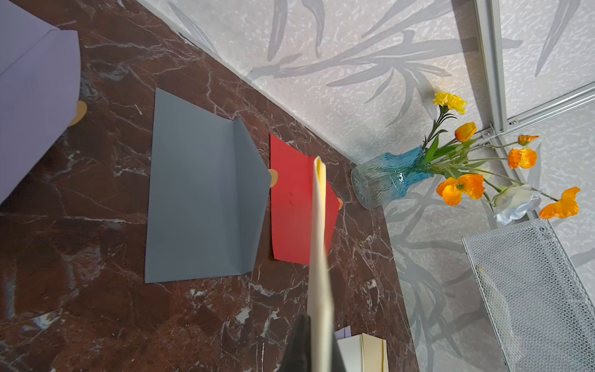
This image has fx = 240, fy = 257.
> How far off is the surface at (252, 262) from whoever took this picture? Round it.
Its depth is about 0.32 meters.
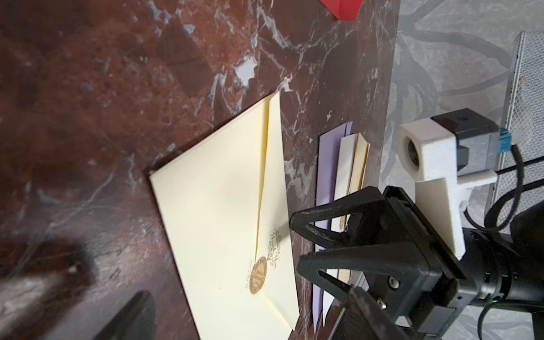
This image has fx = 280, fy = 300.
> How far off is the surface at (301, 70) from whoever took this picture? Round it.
Its depth is about 0.22 meters.
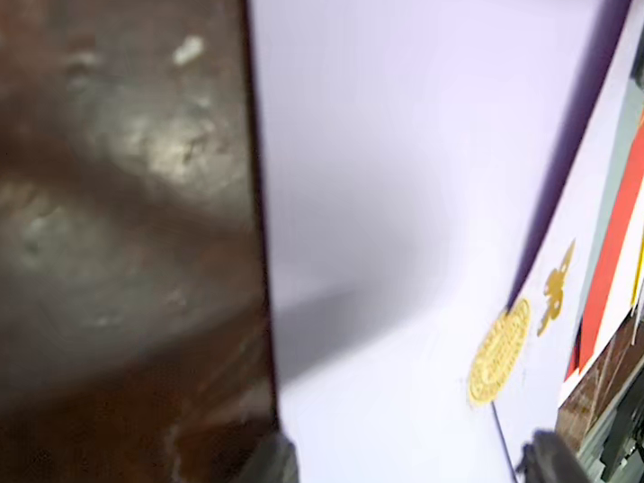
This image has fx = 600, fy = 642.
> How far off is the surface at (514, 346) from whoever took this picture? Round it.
Its depth is about 0.17 meters.
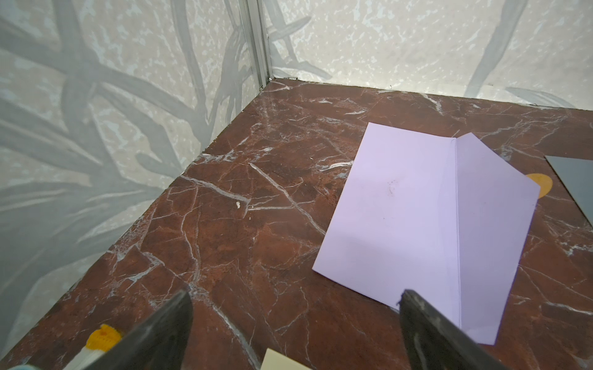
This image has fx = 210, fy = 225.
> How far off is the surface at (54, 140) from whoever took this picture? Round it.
Its depth is about 0.20 meters.
